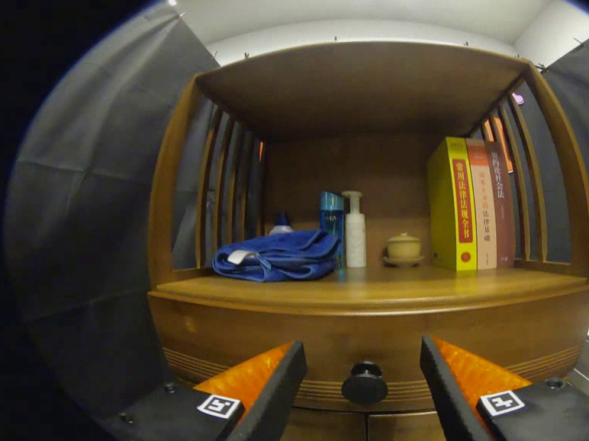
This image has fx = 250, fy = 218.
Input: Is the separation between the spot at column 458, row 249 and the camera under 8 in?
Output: no
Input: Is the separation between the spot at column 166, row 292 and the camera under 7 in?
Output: no
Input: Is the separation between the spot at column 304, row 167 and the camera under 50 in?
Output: yes
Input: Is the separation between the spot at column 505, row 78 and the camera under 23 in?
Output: yes
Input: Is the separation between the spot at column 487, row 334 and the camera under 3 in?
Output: no
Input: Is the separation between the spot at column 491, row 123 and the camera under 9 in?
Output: no
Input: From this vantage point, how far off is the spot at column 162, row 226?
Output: The camera sees the spot at column 162, row 226 at a depth of 13.6 in.
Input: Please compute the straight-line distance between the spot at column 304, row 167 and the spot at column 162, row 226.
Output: Straight-line distance, the spot at column 304, row 167 to the spot at column 162, row 226: 17.4 in.
